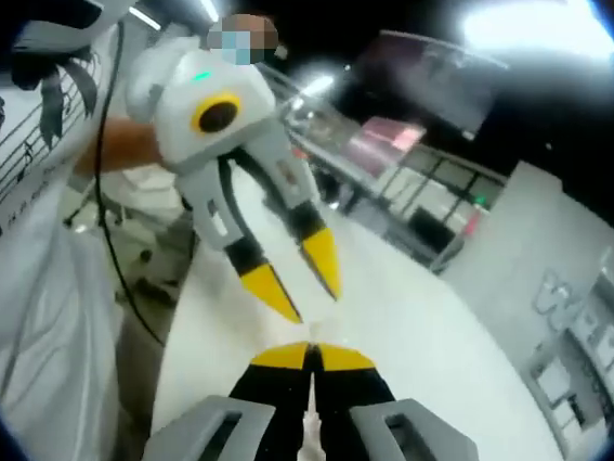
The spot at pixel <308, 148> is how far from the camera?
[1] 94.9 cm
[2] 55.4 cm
[2] 55.4 cm

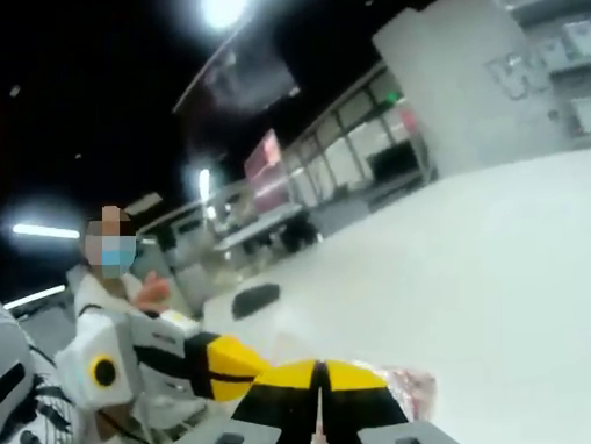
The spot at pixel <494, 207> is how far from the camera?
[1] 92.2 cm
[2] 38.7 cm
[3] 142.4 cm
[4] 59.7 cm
[2] 38.7 cm

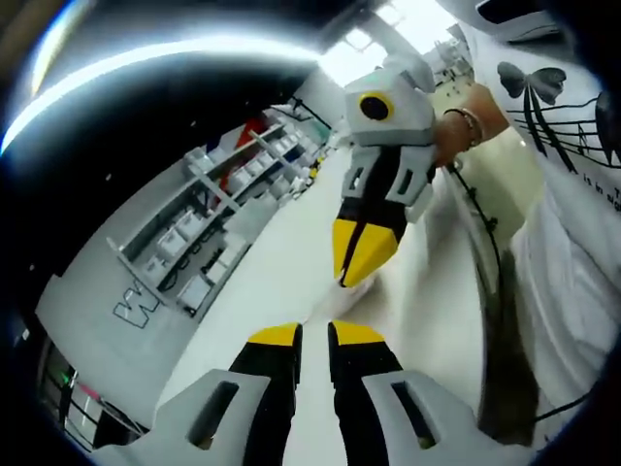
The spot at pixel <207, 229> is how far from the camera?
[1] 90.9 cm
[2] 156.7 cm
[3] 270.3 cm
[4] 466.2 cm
[3] 270.3 cm

